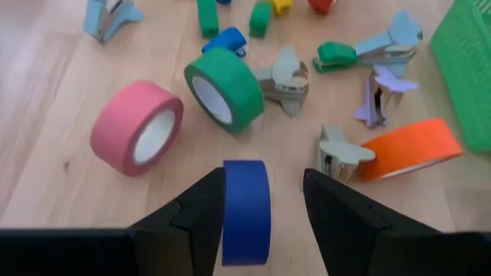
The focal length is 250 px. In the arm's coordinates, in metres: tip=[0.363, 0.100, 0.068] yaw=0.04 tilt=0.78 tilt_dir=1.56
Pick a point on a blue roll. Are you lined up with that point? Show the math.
Blue roll: pixel (248, 202)
Where the gripper would land if lowered vertically: (261, 193)
Offset right in the image: about -0.007 m
Offset up in the image: about -0.005 m
Image right, in the arm's axes = (cos(yaw), sin(yaw)) = (cos(0.04), sin(0.04)) = (0.999, 0.040)
Image up, in the arm's axes = (-sin(yaw), cos(yaw)) = (-0.040, 0.999)
Move = offset right * image right + offset up * image up = -0.007 * (0.999, 0.040) + (-0.005) * (-0.040, 0.999) = (-0.007, -0.005) m
New position = tip + move = (0.363, 0.100) + (-0.007, -0.005) = (0.356, 0.095) m
Length of the move = sqrt((-0.007)^2 + (-0.005)^2) = 0.009 m
Lined up (within 0.02 m)? 0.009 < 0.02, so yes
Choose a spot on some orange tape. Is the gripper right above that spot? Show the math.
Orange tape: pixel (422, 144)
Where the gripper would land if lowered vertically: (261, 193)
Offset right in the image: about 0.101 m
Offset up in the image: about 0.031 m
Image right, in the arm's axes = (cos(yaw), sin(yaw)) = (cos(0.04), sin(0.04)) = (0.999, 0.040)
Image up, in the arm's axes = (-sin(yaw), cos(yaw)) = (-0.040, 0.999)
Move = offset right * image right + offset up * image up = 0.101 * (0.999, 0.040) + 0.031 * (-0.040, 0.999) = (0.100, 0.035) m
New position = tip + move = (0.363, 0.100) + (0.100, 0.035) = (0.463, 0.135) m
Length of the move = sqrt(0.100^2 + 0.035^2) = 0.106 m
Lined up (within 0.02 m)? 0.106 >= 0.02, so no
